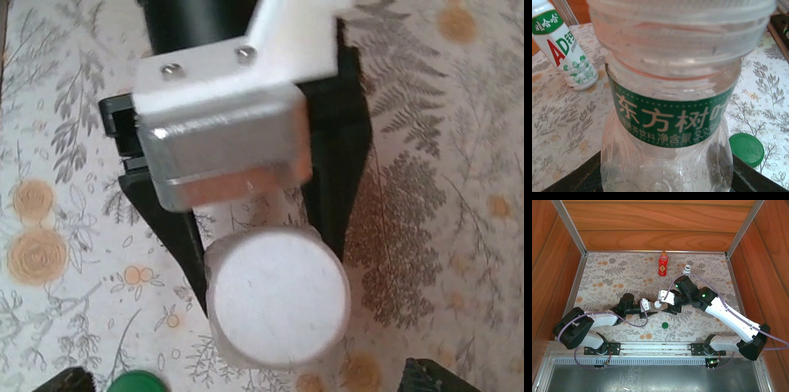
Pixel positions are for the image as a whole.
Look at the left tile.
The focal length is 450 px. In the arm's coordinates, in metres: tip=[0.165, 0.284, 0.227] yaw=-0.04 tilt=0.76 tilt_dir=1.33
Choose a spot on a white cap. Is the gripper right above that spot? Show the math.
White cap: pixel (281, 295)
Spot straight below the gripper: (188, 366)
Gap right in the image ≈ 0.012 m
Gap up in the image ≈ 0.022 m
Image right, in the arm's axes = (cos(yaw), sin(yaw)) = (cos(-0.04), sin(-0.04)) = (0.999, -0.040)
Image up, in the arm's axes = (-sin(yaw), cos(yaw)) = (0.040, 0.999)
Move = gap right × image right + gap up × image up = 0.012 × (0.999, -0.040) + 0.022 × (0.040, 0.999) = (0.013, 0.021) m
Goal = tip + move = (0.165, 0.284) + (0.013, 0.021) = (0.178, 0.305) m
Length of the move = √(0.013² + 0.021²) = 0.025 m
Lined up (within 0.02 m)? 0.025 ≥ 0.02, so no
